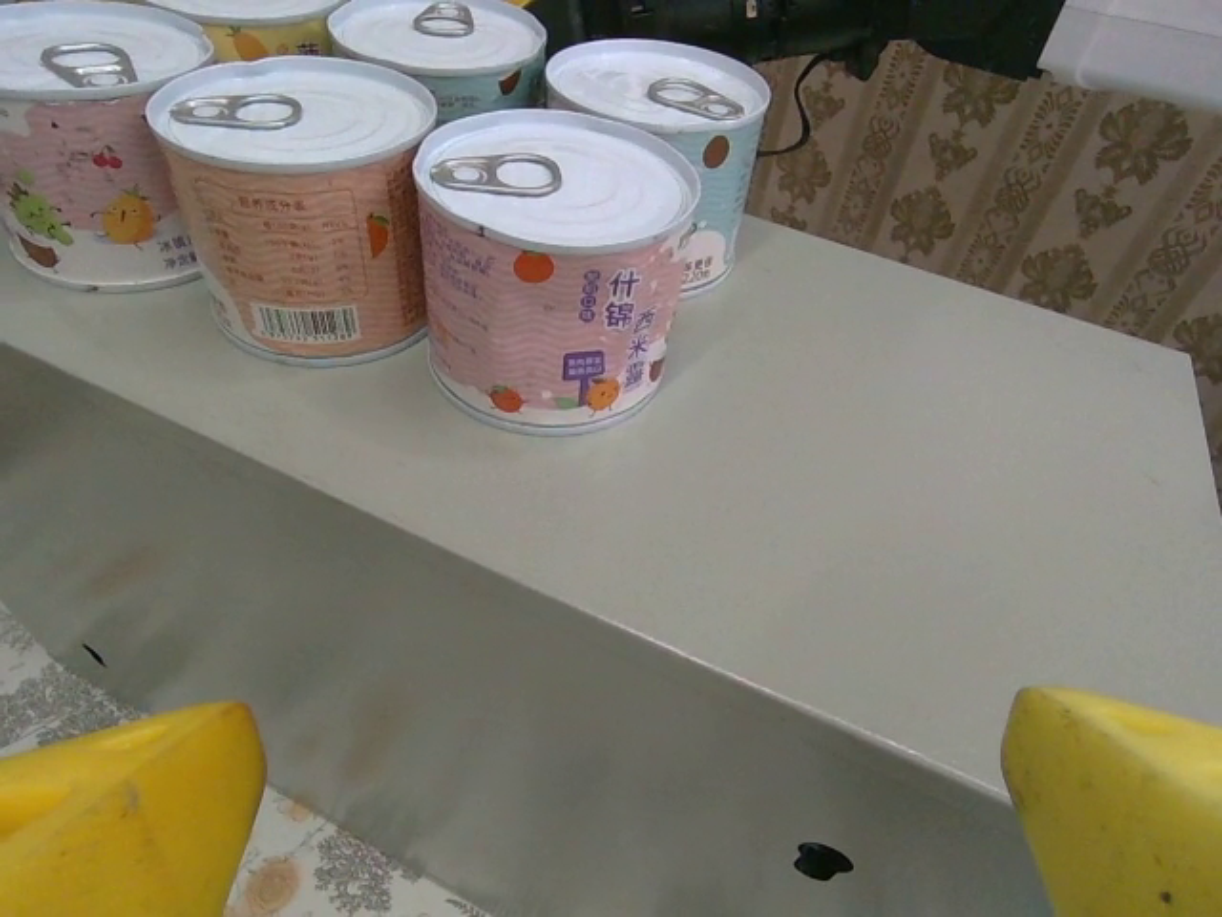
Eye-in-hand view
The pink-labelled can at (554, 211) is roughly 68 mm across.
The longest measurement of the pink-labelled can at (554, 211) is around 96 mm.
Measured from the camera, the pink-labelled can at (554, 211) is 184 mm away.
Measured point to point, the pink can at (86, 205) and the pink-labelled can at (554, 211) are 145 mm apart.
